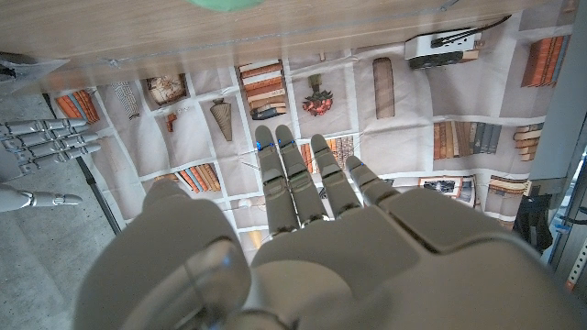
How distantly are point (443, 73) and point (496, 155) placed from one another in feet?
0.95

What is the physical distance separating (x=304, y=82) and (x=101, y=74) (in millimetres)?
543

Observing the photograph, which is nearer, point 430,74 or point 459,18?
point 459,18

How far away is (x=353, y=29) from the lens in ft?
1.32

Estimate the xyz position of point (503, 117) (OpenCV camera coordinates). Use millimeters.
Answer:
(614, -139, 585)

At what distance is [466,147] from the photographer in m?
0.64

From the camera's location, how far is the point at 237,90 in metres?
0.67

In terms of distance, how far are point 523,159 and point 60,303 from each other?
171.0cm

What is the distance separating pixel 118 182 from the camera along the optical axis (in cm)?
86.4

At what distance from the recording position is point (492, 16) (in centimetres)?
43.4

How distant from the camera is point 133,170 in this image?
2.725 ft

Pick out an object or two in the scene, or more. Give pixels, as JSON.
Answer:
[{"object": "button", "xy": [223, 5]}]

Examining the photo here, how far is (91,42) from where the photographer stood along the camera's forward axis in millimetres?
294

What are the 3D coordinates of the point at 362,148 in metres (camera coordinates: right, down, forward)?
(0.244, -0.065, 0.674)

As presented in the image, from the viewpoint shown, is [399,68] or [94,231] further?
[94,231]

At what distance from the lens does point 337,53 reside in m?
0.60

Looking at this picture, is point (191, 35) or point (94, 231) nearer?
point (191, 35)

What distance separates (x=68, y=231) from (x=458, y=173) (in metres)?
1.50
